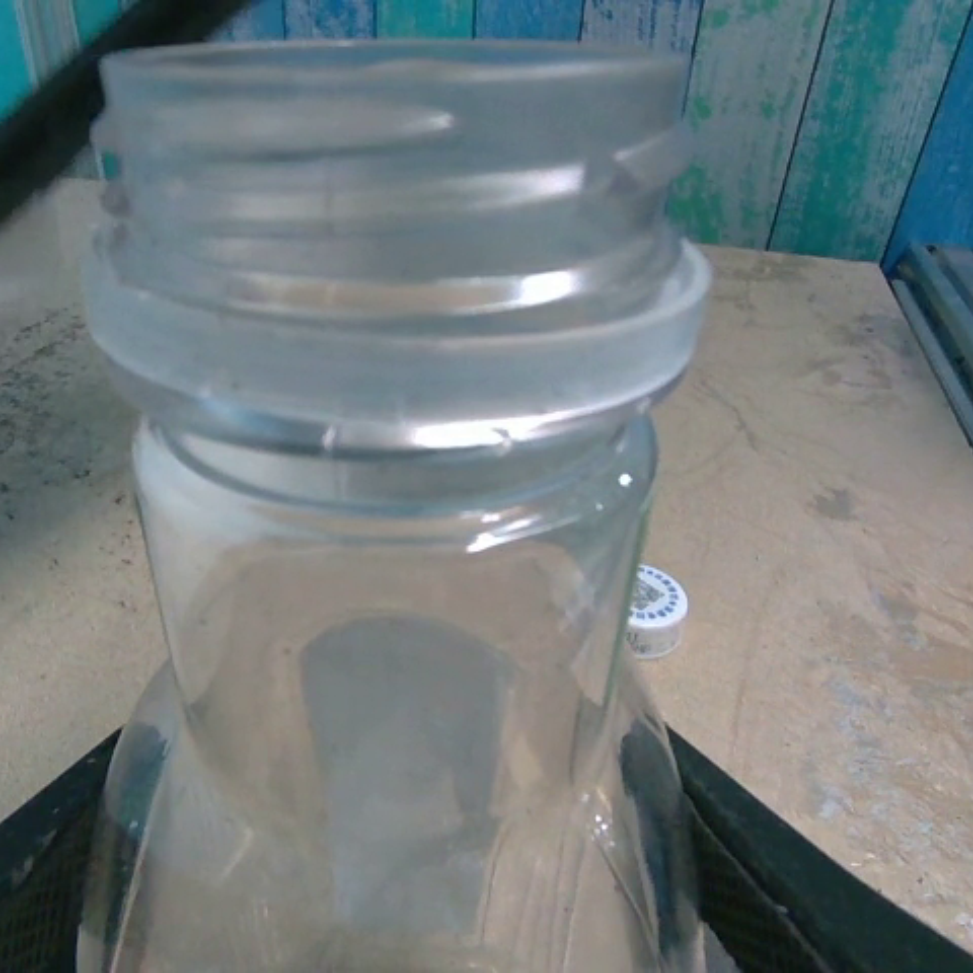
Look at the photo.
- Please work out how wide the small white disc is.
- 1.4 centimeters
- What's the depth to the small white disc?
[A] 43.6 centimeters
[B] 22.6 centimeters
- [B]
